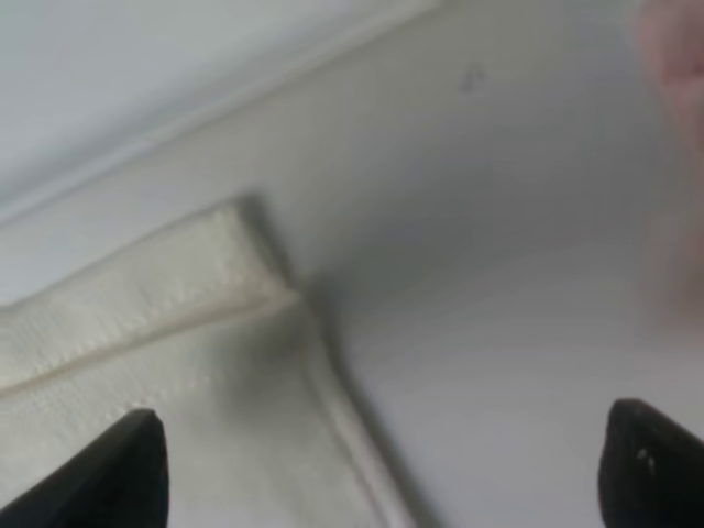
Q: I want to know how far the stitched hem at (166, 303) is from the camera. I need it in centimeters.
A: about 13.6 cm
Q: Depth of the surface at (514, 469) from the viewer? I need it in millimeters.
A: about 159 mm
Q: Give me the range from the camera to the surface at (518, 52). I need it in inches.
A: about 5.0 in
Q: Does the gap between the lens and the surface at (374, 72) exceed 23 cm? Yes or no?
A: no
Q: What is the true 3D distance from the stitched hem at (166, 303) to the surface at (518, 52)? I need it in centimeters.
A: about 8.4 cm
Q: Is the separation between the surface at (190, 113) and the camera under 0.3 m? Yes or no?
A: yes
